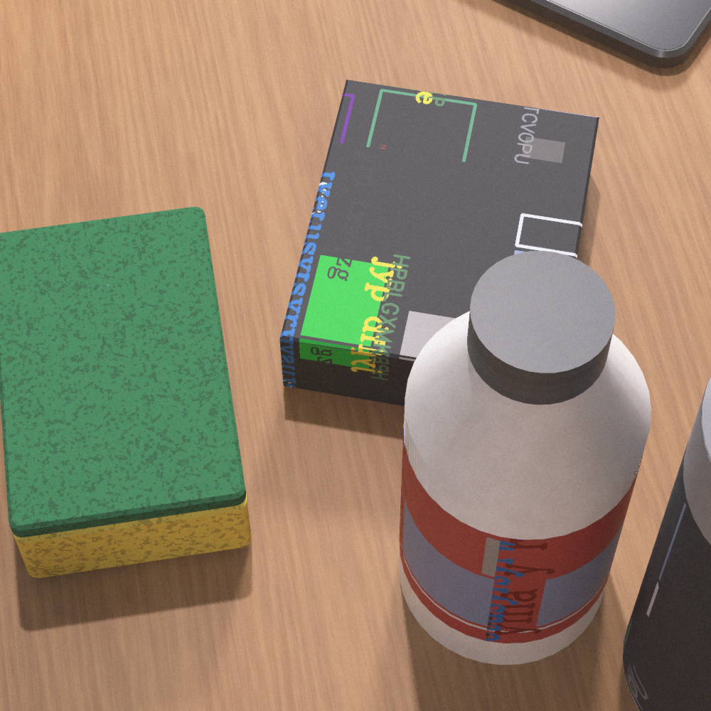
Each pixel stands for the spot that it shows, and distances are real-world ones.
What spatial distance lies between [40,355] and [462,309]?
0.115 m

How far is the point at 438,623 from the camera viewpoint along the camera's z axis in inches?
17.89

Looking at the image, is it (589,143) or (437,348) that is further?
(589,143)

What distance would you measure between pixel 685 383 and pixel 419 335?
81 mm

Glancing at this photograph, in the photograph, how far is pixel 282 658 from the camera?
0.462 meters

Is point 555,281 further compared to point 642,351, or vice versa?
point 642,351

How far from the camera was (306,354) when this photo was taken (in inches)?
19.13

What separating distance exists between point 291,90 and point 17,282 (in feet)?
0.402

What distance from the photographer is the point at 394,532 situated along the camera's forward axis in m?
0.481

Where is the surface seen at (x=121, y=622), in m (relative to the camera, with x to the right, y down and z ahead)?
(-0.062, 0.070, 0.467)

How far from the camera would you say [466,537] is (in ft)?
1.322

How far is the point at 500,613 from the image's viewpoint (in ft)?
1.418

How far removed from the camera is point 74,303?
48.1cm

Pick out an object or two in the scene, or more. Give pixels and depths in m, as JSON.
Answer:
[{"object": "box", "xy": [422, 226], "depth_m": 0.500}, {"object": "bottle", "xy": [519, 461], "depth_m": 0.379}]

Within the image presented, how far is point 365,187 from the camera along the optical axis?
0.507 metres

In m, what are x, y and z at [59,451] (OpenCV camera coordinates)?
(-0.076, 0.025, 0.457)

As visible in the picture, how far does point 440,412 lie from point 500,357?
0.031 m
